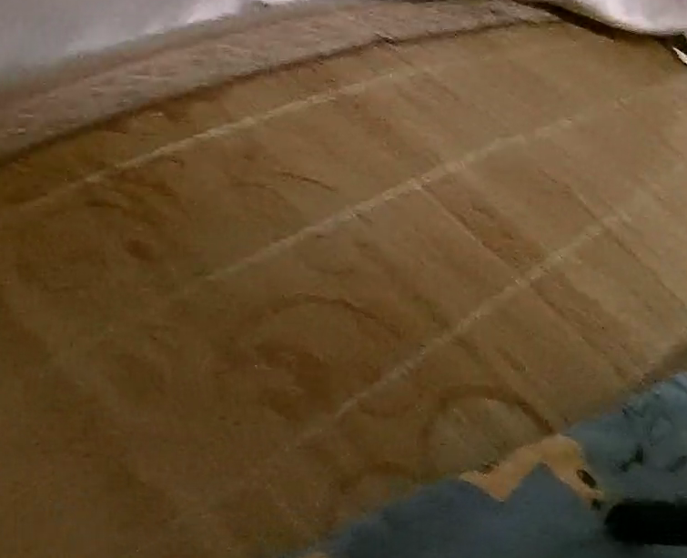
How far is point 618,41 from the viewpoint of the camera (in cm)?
53.1

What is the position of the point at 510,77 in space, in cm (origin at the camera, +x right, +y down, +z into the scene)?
(10.4, -12.7, 39.5)

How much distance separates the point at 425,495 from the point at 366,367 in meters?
0.051

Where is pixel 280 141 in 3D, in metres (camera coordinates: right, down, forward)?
(-0.025, -0.059, 0.283)

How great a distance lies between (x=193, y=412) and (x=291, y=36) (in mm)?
227

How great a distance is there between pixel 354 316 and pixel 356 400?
3.4 centimetres

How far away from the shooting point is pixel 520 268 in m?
0.277

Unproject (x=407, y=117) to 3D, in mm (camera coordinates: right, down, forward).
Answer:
(32, -80, 324)

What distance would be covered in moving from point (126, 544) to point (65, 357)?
62 millimetres

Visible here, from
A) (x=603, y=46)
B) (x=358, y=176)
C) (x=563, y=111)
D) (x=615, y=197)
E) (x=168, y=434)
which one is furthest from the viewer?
(x=603, y=46)

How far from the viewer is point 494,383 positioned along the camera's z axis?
23.2 centimetres

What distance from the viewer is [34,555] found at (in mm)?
147

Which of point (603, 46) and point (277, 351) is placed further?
point (603, 46)

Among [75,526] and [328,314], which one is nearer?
[75,526]

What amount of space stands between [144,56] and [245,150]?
0.251 ft

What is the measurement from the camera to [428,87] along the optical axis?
35.1 cm

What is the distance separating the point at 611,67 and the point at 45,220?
431mm

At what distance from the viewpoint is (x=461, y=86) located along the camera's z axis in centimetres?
36.5

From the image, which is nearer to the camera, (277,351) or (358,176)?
(277,351)

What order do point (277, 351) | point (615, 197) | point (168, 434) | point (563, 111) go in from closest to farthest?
point (168, 434) < point (277, 351) < point (615, 197) < point (563, 111)

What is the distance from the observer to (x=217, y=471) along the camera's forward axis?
179mm

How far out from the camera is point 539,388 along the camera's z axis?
0.238m

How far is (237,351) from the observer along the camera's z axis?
20.7cm
